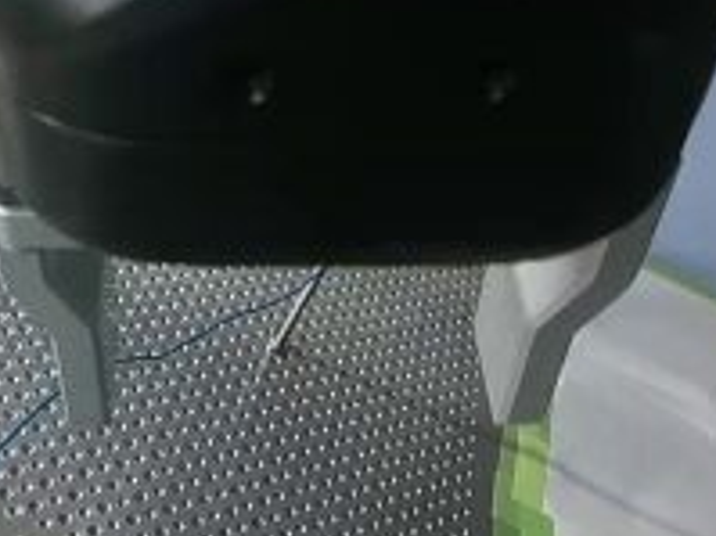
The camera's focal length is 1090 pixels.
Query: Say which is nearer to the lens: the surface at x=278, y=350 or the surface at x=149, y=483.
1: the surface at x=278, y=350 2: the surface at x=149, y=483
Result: 2: the surface at x=149, y=483
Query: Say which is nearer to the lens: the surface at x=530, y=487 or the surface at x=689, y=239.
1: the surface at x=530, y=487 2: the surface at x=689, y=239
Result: 1: the surface at x=530, y=487
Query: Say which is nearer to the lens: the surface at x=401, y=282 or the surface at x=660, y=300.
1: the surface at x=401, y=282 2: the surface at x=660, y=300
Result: 1: the surface at x=401, y=282
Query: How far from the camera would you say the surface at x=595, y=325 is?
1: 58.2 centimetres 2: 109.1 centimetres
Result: 2: 109.1 centimetres
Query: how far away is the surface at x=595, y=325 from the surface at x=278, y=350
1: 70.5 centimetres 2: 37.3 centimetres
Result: 2: 37.3 centimetres
